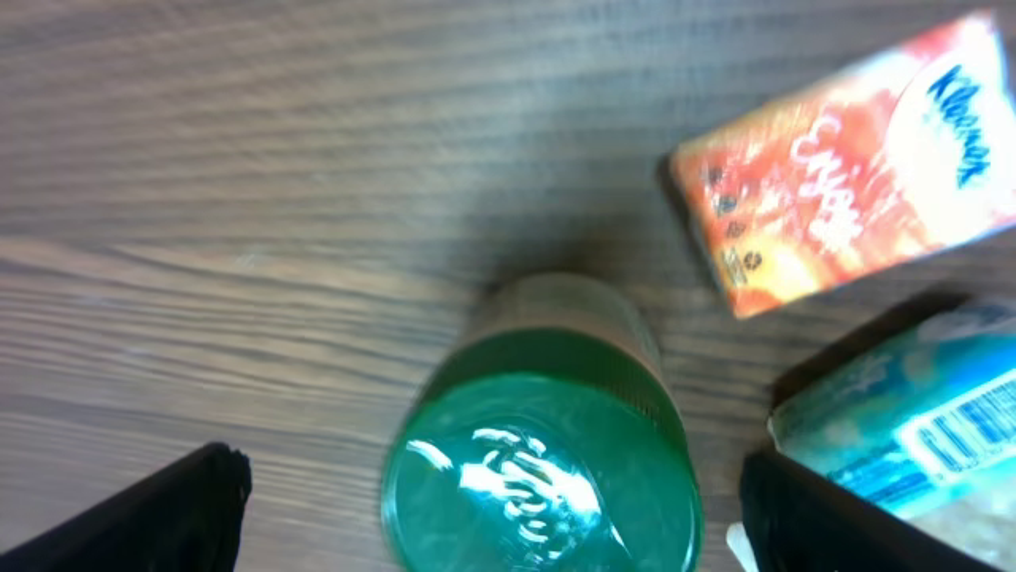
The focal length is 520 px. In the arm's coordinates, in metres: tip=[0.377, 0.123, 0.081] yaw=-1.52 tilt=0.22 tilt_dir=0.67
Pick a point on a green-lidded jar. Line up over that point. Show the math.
Green-lidded jar: at (537, 483)
Going straight down, the gripper lands at: (505, 460)
Offset right in the picture: about 0.006 m
Offset up in the picture: about -0.004 m
Picture right, in the arm's axes = (cos(yaw), sin(yaw)) = (cos(-1.52), sin(-1.52)) = (0.051, -0.999)
Picture up, in the arm's axes = (-sin(yaw), cos(yaw)) = (0.999, 0.051)
Move = offset right * picture right + offset up * picture up = 0.006 * (0.051, -0.999) + (-0.004) * (0.999, 0.051) = (-0.004, -0.006) m
New position = tip + move = (0.377, 0.123) + (-0.004, -0.006) = (0.373, 0.117) m
Length of the move = sqrt((-0.004)^2 + (-0.006)^2) = 0.007 m
Lined up already (within 0.02 m)? 0.007 < 0.02, so yes
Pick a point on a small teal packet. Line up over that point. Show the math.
Small teal packet: at (900, 426)
Going straight down, the gripper lands at: (505, 460)
Offset right in the picture: about 0.092 m
Offset up in the picture: about -0.007 m (measured parallel to the ground, though from here the point appears above the landing spot)
Picture right, in the arm's axes = (cos(yaw), sin(yaw)) = (cos(-1.52), sin(-1.52)) = (0.051, -0.999)
Picture up, in the arm's axes = (-sin(yaw), cos(yaw)) = (0.999, 0.051)
Move = offset right * picture right + offset up * picture up = 0.092 * (0.051, -0.999) + (-0.007) * (0.999, 0.051) = (-0.002, -0.092) m
New position = tip + move = (0.377, 0.123) + (-0.002, -0.092) = (0.375, 0.031) m
Length of the move = sqrt((-0.002)^2 + (-0.092)^2) = 0.092 m
Lined up already (within 0.02 m)? 0.092 >= 0.02, so no
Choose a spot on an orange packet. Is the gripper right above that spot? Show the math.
Orange packet: at (854, 177)
Going straight down, the gripper lands at: (505, 460)
Offset right in the picture: about 0.082 m
Offset up in the picture: about 0.052 m
Picture right, in the arm's axes = (cos(yaw), sin(yaw)) = (cos(-1.52), sin(-1.52)) = (0.051, -0.999)
Picture up, in the arm's axes = (-sin(yaw), cos(yaw)) = (0.999, 0.051)
Move = offset right * picture right + offset up * picture up = 0.082 * (0.051, -0.999) + 0.052 * (0.999, 0.051) = (0.056, -0.079) m
New position = tip + move = (0.377, 0.123) + (0.056, -0.079) = (0.433, 0.044) m
Length of the move = sqrt(0.056^2 + (-0.079)^2) = 0.097 m
Lined up (within 0.02 m)? 0.097 >= 0.02, so no
